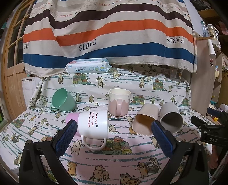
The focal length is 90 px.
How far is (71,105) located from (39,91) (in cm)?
21.0

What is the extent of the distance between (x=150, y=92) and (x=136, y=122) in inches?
8.78

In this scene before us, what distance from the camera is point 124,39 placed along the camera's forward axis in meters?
0.374

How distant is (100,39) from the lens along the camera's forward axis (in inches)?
15.31

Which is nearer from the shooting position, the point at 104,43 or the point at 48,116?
the point at 48,116

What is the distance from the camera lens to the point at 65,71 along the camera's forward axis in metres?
0.364

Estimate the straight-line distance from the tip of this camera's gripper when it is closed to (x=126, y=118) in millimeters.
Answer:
204

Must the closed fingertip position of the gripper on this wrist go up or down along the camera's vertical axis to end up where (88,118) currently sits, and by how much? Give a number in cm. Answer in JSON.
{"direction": "down", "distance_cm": 2.0}

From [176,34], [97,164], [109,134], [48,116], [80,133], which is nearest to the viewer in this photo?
[97,164]

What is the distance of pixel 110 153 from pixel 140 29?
518 mm

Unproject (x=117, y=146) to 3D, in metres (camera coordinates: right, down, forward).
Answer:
(0.009, 0.130, 0.195)

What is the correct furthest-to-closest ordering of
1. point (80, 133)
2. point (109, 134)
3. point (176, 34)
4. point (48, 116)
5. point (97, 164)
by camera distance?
point (176, 34) > point (48, 116) > point (109, 134) > point (80, 133) > point (97, 164)

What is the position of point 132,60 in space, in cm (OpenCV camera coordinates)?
(9.9, -18.2, 42.5)

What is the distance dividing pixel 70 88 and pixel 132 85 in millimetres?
302

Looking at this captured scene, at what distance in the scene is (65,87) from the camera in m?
0.382

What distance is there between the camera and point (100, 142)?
205mm

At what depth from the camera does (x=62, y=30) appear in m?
0.298

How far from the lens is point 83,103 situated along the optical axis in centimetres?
41.3

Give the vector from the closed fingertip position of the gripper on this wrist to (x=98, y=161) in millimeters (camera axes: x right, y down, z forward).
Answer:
(-32, 108, 15)

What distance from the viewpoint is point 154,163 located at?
137mm

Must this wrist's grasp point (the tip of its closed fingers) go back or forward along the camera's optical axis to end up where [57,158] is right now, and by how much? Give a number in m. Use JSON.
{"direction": "back", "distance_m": 0.090}

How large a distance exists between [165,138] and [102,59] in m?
0.415

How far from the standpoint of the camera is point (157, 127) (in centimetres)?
8.3

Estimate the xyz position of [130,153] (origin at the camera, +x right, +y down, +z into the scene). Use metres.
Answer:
(0.040, 0.139, 0.173)

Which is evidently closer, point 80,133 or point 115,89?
point 80,133

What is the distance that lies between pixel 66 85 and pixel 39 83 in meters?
0.151

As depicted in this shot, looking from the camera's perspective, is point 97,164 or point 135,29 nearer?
point 97,164
